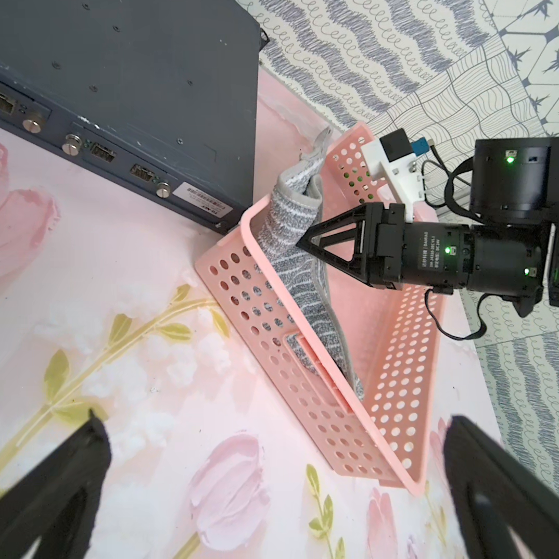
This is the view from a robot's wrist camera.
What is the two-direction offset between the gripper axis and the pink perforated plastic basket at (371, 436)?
7.1 cm to the right; 15.6 cm down

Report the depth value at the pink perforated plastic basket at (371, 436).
26.4 cm

